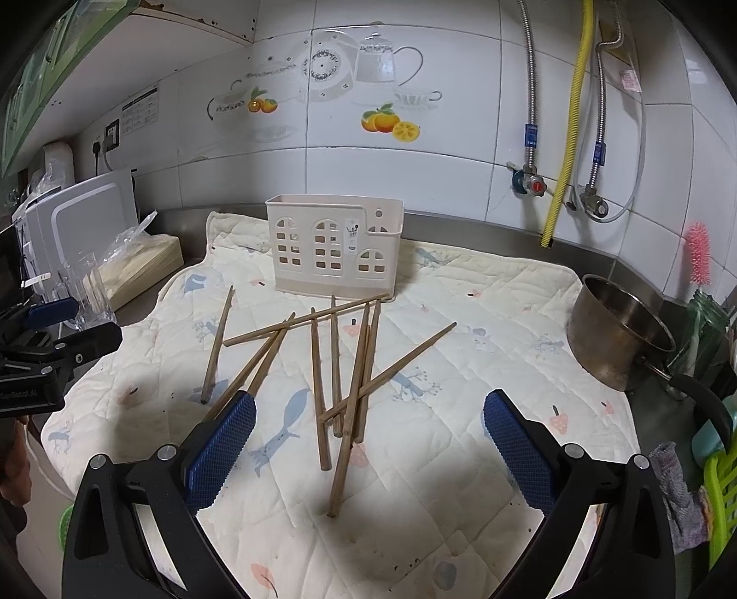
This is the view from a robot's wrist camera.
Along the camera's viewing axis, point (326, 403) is 10.2 inches out.
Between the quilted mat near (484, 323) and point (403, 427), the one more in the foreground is point (403, 427).
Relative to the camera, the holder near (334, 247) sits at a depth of 15.0 inches.
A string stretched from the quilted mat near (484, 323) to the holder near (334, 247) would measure 9.4 inches.
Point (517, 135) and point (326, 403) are 19.7 inches apart.
